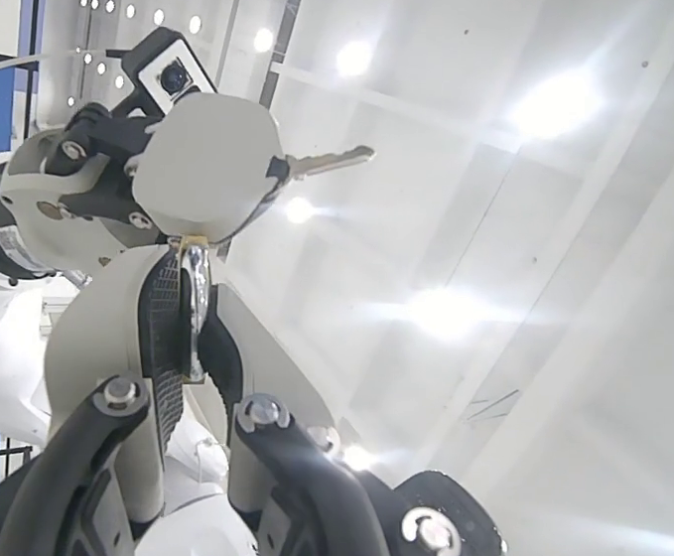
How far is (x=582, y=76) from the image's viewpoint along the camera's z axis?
2.832 metres

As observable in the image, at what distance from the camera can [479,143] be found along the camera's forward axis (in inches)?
132.18

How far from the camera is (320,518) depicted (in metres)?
0.083

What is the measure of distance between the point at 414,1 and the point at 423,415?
3.048 metres

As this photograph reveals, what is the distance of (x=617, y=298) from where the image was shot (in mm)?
2790

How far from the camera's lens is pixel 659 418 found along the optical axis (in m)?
2.857

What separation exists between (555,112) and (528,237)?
696mm

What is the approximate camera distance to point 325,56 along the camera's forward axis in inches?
169.81

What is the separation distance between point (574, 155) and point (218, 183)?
308.3 cm

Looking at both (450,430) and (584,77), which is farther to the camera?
(450,430)

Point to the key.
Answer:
(329,161)

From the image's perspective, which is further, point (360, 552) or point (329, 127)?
point (329, 127)

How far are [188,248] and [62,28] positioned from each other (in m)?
8.432

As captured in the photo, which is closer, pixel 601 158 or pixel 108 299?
pixel 108 299

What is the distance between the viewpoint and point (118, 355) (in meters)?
0.101

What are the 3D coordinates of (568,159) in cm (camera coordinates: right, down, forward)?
(120.8, -63.1, 293.2)

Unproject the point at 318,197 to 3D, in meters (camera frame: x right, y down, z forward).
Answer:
(-0.175, -0.744, 4.525)

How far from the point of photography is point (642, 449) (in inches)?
114.03
